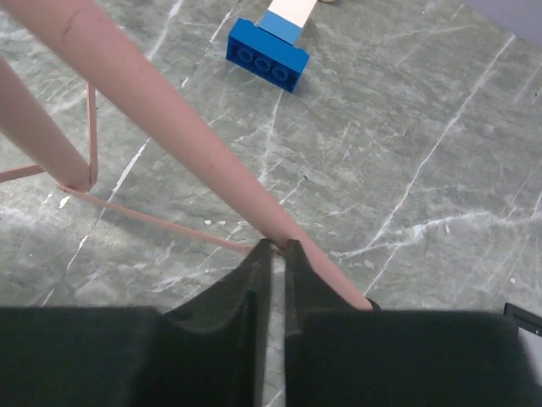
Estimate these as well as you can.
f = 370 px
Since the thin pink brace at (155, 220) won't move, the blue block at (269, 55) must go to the left in the image to meet it.
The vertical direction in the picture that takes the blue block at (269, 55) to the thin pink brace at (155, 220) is down.
